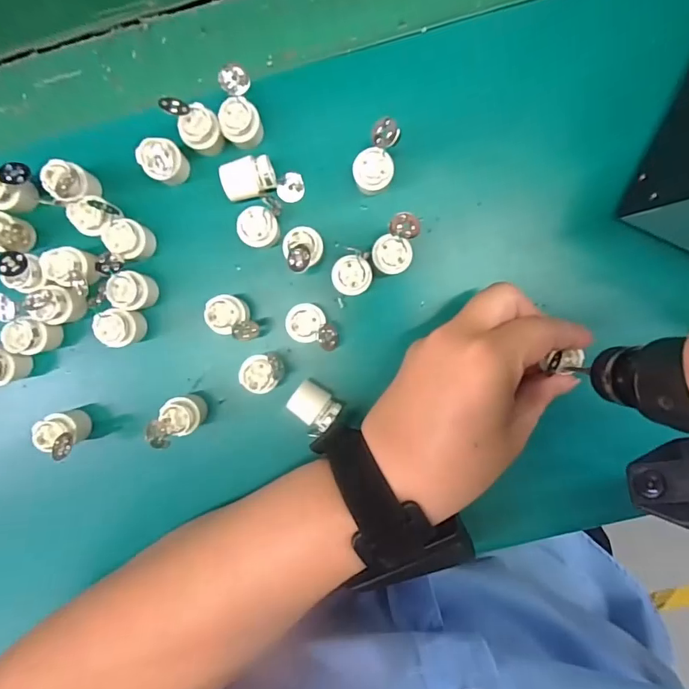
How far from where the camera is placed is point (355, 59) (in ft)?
0.86

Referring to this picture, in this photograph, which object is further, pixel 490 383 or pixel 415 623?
pixel 415 623

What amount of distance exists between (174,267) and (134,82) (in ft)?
0.35

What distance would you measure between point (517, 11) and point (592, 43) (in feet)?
0.15

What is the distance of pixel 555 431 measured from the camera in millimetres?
251

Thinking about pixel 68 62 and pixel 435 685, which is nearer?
pixel 435 685

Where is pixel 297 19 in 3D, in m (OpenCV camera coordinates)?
(-0.027, -0.185, 0.261)

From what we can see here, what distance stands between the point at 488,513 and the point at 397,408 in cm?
9.9

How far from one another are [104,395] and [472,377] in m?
0.22

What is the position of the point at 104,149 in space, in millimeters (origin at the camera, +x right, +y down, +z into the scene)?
(-141, -115, 269)

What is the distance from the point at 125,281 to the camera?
24.8 cm

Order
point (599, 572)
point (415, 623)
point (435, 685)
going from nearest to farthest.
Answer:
point (435, 685), point (415, 623), point (599, 572)

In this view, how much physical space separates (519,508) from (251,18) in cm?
32.0

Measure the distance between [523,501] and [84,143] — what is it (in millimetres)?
327

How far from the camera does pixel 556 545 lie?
40.2 cm

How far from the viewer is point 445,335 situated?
21.8 centimetres

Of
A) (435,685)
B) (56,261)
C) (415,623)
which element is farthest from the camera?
(415,623)

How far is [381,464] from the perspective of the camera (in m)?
0.21

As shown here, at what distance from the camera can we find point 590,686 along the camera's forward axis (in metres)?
0.18

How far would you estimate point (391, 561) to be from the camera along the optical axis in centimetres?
20.7

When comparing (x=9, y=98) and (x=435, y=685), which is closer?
(x=435, y=685)

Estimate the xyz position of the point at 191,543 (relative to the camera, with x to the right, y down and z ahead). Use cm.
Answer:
(-7.8, 10.1, 23.3)

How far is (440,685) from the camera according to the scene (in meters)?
0.18
